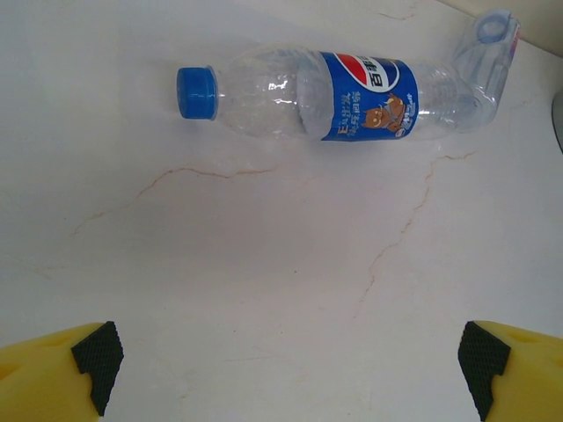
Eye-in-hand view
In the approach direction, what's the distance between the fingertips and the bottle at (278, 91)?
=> 16.2 centimeters.
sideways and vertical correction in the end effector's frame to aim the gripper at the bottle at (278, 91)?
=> Left 0.5 centimeters / up 4.5 centimeters.
